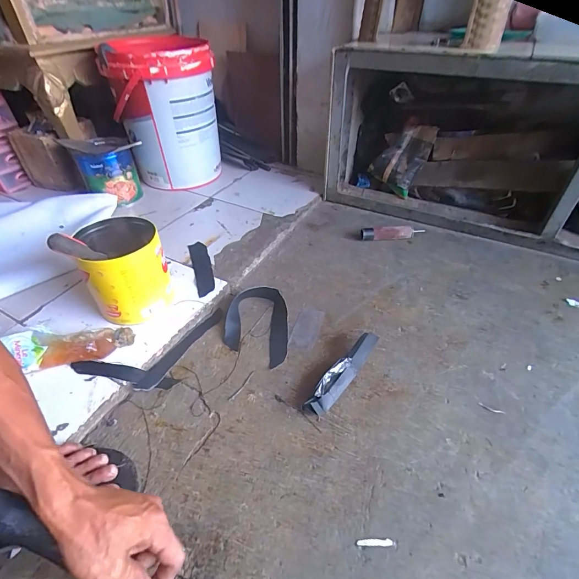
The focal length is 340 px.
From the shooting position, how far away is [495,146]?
2.846 feet

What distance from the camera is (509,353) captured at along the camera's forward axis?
600 millimetres

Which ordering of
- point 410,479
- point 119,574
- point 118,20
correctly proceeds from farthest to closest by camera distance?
point 118,20, point 410,479, point 119,574

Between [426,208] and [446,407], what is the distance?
1.974ft

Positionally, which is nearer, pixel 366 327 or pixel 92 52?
pixel 366 327

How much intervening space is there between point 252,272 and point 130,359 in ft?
1.066

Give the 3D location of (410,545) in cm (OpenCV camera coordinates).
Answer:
(14.4, 30.3, 40.0)

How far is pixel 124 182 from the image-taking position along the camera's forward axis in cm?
95.9

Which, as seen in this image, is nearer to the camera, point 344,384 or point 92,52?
point 344,384

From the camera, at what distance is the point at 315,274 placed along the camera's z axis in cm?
79.1

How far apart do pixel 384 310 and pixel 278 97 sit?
80.0 cm

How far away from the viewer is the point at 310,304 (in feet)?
2.340

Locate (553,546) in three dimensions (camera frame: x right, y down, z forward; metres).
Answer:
(0.314, 0.305, 0.401)

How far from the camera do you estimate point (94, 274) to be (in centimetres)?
57.4

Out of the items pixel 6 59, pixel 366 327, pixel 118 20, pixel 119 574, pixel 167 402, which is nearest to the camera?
pixel 119 574

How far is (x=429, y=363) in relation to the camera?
59.1 cm

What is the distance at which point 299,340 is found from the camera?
0.639 metres

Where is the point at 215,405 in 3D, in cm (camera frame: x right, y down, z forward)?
(-12.0, 18.8, 54.5)

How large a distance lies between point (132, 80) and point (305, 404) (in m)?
0.882

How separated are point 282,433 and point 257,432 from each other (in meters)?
0.037

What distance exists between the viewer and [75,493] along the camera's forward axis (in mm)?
306

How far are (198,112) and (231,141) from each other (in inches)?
13.66

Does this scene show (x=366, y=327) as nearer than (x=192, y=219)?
Yes
